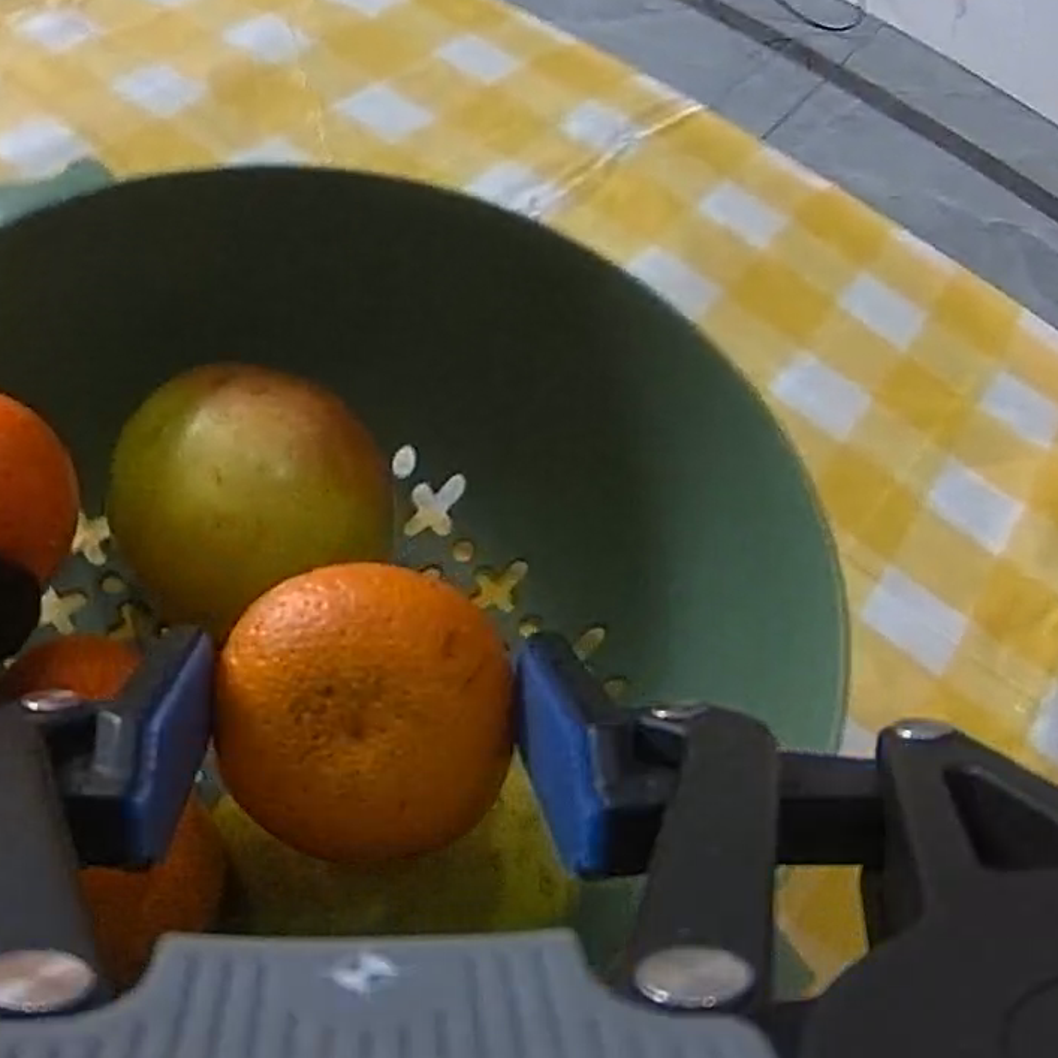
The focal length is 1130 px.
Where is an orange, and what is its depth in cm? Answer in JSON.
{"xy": [364, 681], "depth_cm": 13.4}
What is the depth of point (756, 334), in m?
0.351
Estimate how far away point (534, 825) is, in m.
0.181
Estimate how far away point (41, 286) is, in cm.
23.6
